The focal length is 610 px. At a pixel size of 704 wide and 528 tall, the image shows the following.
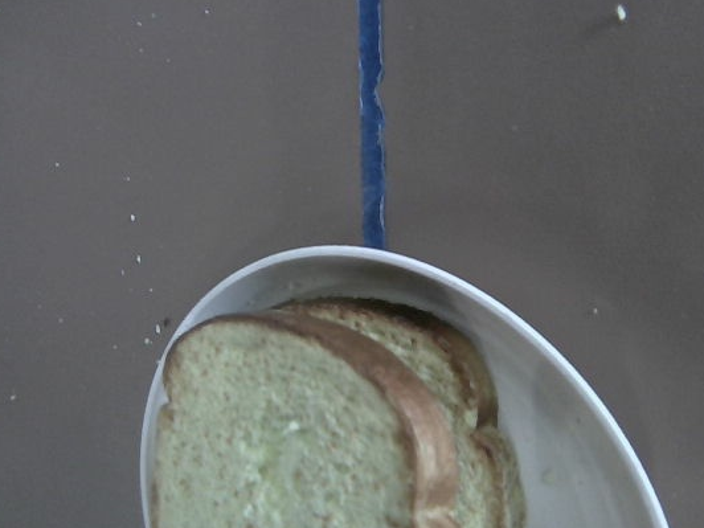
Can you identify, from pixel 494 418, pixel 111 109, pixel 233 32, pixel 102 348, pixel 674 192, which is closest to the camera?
pixel 674 192

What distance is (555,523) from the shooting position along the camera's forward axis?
0.188 m

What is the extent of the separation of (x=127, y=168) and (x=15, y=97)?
3.81 inches

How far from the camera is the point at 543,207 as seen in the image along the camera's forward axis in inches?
7.32

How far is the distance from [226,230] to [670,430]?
0.577ft

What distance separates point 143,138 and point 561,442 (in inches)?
8.40

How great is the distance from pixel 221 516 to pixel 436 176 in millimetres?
126

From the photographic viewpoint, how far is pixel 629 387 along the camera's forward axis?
0.584 feet

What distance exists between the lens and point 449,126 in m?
0.199

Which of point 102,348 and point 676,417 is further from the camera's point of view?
point 102,348

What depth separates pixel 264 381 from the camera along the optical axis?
176 mm

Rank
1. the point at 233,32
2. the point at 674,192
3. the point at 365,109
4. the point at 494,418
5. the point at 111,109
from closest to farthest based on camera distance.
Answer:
the point at 674,192 → the point at 494,418 → the point at 365,109 → the point at 233,32 → the point at 111,109

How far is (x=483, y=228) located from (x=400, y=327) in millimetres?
43

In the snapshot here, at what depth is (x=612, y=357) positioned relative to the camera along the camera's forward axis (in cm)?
18.0

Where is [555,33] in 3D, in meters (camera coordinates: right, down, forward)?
(0.060, -0.069, 0.179)

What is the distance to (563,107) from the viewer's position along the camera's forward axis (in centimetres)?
18.0

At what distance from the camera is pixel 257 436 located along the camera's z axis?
0.583 feet

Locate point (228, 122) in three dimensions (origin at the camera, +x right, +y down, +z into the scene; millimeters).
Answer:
(-51, -58, 250)

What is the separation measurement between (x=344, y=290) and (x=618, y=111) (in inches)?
3.95

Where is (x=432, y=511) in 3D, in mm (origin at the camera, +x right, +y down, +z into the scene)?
(20, 60, 151)

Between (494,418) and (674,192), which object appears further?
(494,418)

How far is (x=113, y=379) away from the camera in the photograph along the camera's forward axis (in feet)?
1.003

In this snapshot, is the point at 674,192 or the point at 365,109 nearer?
the point at 674,192
